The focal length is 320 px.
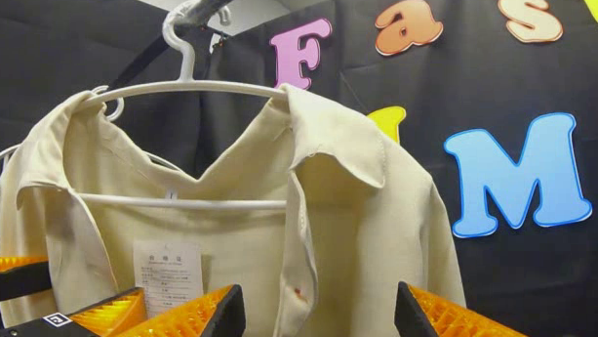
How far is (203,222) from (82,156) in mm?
118

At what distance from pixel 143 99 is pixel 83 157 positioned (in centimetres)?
99.7

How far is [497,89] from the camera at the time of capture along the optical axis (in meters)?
0.671

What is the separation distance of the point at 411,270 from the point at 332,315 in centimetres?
6.6

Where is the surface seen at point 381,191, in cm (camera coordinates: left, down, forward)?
(-5.6, 1.9, 20.7)

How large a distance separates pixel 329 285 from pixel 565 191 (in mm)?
660

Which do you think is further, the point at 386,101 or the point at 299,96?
the point at 386,101

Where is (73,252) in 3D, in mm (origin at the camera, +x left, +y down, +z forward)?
(168, 71, 179)

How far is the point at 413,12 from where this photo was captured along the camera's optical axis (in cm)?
87.5

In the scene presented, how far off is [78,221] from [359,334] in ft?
0.701

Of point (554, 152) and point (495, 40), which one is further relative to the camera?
point (495, 40)

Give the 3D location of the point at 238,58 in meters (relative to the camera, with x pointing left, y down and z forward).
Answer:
(0.269, -0.537, 1.261)

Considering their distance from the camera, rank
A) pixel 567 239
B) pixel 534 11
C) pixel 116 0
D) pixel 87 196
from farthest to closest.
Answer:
pixel 116 0, pixel 534 11, pixel 567 239, pixel 87 196

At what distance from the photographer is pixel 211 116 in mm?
1109

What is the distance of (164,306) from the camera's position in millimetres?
204

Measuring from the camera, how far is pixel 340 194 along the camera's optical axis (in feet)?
0.668

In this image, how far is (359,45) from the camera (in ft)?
3.140

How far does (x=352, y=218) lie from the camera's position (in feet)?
0.684

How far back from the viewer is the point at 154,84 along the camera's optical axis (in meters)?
0.220

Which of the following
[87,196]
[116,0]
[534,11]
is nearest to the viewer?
[87,196]

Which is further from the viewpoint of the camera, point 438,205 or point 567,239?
point 567,239

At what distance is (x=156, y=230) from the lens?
8.71 inches

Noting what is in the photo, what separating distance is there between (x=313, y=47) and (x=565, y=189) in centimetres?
95.2
